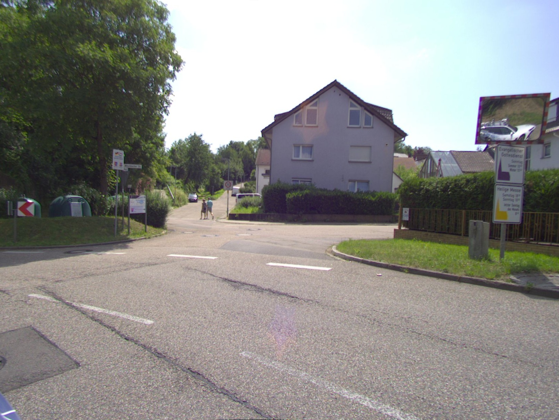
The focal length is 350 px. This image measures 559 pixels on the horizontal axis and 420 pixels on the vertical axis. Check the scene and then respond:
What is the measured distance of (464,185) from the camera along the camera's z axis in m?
10.8

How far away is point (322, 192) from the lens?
82.9 ft

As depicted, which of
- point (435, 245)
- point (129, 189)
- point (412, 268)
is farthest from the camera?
point (129, 189)

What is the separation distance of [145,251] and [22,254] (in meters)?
3.86

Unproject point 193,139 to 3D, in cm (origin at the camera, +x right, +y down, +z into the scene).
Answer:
(-1899, -1502, 7585)

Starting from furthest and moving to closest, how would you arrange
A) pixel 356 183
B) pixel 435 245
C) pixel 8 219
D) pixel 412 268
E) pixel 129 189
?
pixel 356 183 > pixel 129 189 > pixel 8 219 > pixel 435 245 > pixel 412 268

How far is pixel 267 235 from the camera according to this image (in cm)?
1557

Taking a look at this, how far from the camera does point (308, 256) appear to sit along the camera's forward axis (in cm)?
941

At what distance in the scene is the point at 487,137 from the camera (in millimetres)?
7261

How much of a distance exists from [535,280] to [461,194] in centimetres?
507

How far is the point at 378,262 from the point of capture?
7.80 m

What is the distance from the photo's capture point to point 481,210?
10.3m

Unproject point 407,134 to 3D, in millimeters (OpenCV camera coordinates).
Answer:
(10256, -5912, 28874)

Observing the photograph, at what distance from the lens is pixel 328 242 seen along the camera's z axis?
1332 cm

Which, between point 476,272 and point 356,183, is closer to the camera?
point 476,272

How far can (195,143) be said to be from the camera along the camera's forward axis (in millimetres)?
76600

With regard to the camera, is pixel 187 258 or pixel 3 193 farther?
pixel 3 193

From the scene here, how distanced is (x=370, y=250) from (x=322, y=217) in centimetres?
1583

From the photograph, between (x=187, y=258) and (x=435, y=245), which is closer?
(x=187, y=258)

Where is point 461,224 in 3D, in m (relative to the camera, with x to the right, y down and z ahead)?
(5.40, 0.42, 10.80)

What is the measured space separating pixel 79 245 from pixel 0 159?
33.9ft

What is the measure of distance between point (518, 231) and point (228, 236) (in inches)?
413

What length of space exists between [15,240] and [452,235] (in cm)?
1479
